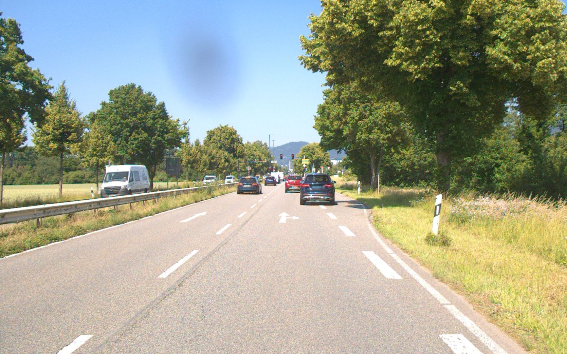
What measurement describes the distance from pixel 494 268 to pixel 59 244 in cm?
928

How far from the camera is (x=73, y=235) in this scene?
13954 millimetres

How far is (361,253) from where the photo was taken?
10.9 m

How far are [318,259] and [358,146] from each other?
38.1m

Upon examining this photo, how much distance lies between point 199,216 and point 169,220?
158cm

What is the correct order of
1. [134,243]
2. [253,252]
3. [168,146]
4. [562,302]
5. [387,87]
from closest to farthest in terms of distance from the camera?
[562,302] → [253,252] → [134,243] → [387,87] → [168,146]

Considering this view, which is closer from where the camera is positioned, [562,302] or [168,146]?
[562,302]

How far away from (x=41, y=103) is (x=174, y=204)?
42.4ft

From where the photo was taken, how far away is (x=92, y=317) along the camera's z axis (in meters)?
6.04

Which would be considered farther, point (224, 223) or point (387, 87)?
point (387, 87)

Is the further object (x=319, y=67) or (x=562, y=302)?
(x=319, y=67)

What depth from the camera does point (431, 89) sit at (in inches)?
941

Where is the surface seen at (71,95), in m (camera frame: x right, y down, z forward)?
(-20.11, -7.42, 52.93)

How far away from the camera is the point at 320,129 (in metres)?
56.2

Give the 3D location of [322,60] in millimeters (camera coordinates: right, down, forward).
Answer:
(1659, -4698, 23059)

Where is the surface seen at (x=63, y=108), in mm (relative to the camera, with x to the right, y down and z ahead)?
(-20582, -6128, 52150)

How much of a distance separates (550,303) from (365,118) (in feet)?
120

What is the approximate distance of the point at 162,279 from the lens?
26.9 ft

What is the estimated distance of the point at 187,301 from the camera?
673 centimetres

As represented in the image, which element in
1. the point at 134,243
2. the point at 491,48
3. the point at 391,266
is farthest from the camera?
the point at 491,48

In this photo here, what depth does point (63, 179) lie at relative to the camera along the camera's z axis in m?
52.6

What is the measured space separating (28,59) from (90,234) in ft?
75.1

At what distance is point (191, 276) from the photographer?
849 centimetres
